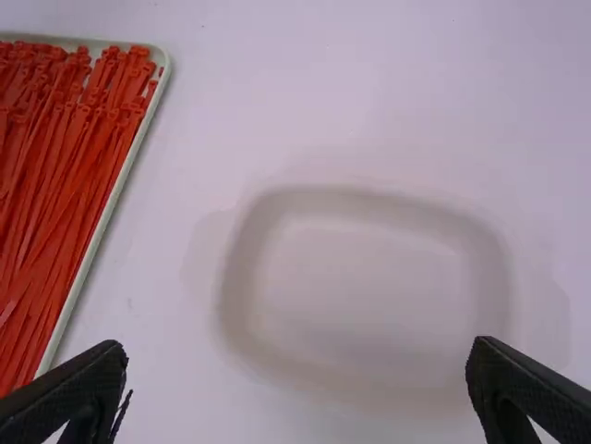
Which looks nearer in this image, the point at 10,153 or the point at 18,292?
the point at 18,292

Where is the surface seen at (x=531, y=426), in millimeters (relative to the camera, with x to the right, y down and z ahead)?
(53, 45, 80)

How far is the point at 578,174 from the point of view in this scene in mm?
272

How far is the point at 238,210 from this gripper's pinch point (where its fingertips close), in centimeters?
17.1

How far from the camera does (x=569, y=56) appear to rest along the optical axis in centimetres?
30.8

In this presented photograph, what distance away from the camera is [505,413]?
0.082 m

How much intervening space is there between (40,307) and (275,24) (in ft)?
1.094

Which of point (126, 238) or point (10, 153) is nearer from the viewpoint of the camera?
point (126, 238)

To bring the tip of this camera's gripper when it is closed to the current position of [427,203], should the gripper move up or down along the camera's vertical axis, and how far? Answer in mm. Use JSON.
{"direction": "up", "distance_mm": 51}

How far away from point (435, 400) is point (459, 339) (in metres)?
0.042

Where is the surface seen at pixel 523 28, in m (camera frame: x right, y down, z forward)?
(0.205, -0.179, 0.325)

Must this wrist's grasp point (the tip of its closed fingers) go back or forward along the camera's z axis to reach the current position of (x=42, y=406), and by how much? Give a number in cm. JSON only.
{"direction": "back", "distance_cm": 2.9}

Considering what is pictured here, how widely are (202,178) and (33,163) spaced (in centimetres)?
16.0

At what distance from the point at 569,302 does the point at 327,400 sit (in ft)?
0.579

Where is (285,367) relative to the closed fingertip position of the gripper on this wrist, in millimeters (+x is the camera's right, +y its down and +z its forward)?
(-8, 63, 156)

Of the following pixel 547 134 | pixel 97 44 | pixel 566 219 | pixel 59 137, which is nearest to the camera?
pixel 566 219

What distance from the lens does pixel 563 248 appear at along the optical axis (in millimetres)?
255

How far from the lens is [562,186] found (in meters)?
0.270

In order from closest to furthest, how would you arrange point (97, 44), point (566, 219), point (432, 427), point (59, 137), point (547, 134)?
1. point (432, 427)
2. point (566, 219)
3. point (547, 134)
4. point (59, 137)
5. point (97, 44)

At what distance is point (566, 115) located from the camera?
0.290 meters

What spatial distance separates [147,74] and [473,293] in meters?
0.347

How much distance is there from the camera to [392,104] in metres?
0.314

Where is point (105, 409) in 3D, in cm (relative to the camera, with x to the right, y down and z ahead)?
(-4.6, 4.4, 8.6)

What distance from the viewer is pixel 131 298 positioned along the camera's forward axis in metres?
0.284

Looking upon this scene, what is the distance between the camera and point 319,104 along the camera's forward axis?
324 mm

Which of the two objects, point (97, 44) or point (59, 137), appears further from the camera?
point (97, 44)
